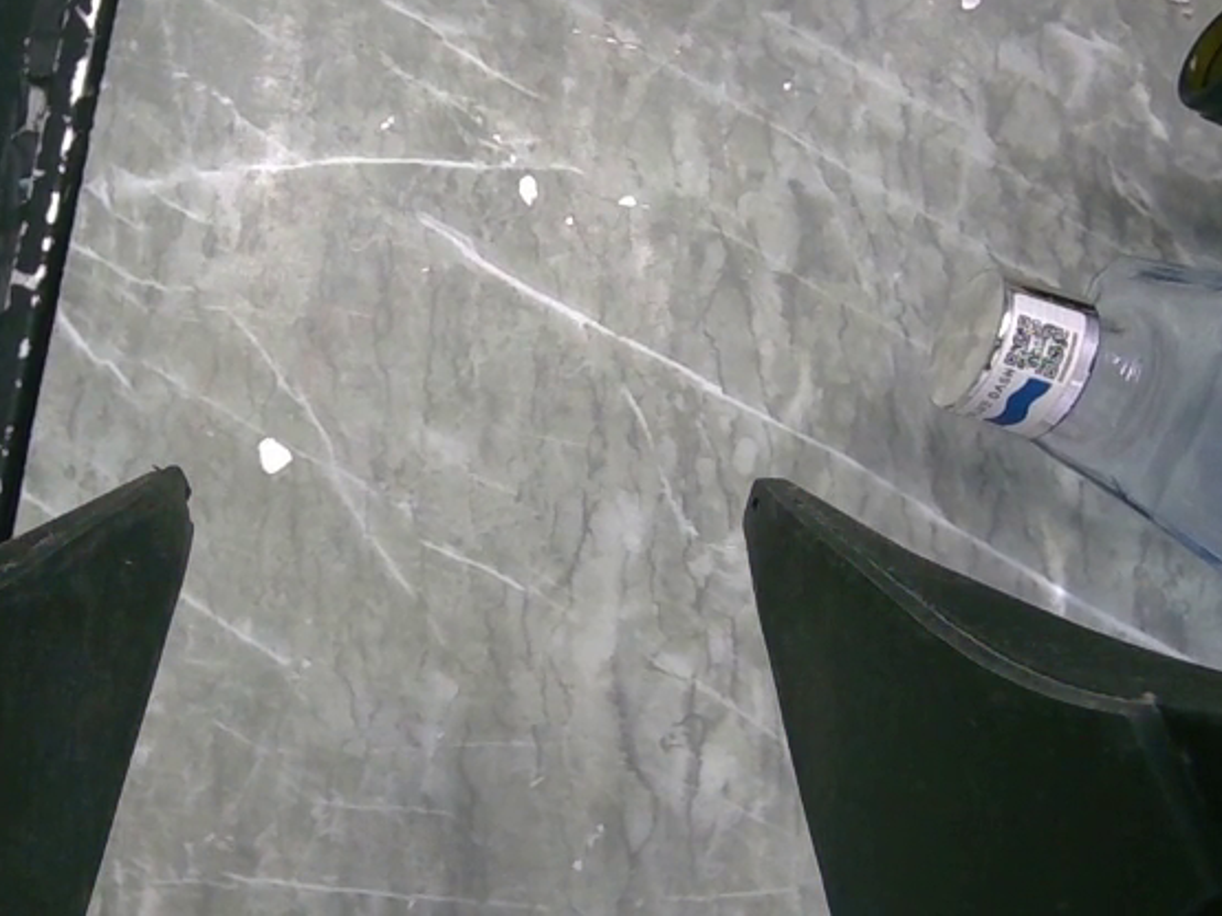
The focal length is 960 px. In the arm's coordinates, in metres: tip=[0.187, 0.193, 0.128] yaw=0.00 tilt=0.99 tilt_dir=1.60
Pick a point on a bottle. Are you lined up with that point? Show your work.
Bottle: pixel (1209, 388)
Spot straight below the gripper: (495, 500)
Error right in the image ≈ 0.147 m
Error up in the image ≈ 0.024 m
Image right, in the arm's axes = (cos(yaw), sin(yaw)) = (cos(0.00), sin(0.00)) = (1.000, 0.000)
Image up, in the arm's axes = (-sin(yaw), cos(yaw)) = (0.000, 1.000)
Move = error right × image right + error up × image up = 0.147 × (1.000, 0.000) + 0.024 × (0.000, 1.000) = (0.147, 0.024) m
Target = tip + move = (0.187, 0.193) + (0.147, 0.024) = (0.334, 0.217) m
Distance to move = √(0.147² + 0.024²) = 0.149 m
Lined up (within 0.02 m)? 0.149 ≥ 0.02, so no
